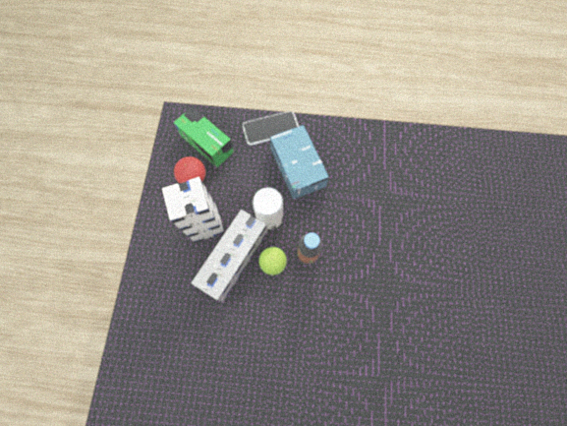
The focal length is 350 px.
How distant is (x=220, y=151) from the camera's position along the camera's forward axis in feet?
2.892

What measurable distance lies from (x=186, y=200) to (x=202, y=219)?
0.065 meters

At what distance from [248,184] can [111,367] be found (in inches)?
20.28

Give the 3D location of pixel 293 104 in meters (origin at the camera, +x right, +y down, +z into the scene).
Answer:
(0.052, -0.567, 1.820)

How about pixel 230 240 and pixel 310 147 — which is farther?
pixel 310 147

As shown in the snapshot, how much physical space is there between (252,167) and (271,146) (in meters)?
0.078

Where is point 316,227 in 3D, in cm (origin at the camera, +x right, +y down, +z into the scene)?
(8.4, 3.7, 87.7)

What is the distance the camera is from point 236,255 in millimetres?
786

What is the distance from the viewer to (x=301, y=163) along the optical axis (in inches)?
33.94

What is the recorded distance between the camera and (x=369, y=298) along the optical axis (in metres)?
0.824

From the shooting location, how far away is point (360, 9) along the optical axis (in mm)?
2016

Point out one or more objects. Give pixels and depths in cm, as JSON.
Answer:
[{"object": "bottle", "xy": [309, 248], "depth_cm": 73.1}, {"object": "box", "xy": [230, 256], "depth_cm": 78.6}]

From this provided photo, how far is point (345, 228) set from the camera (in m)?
0.876

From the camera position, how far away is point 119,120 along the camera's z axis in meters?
1.798

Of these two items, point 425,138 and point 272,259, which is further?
point 425,138

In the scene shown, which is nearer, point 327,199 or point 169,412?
point 169,412

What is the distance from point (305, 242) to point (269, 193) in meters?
0.141

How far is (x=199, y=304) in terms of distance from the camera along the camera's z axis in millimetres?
824
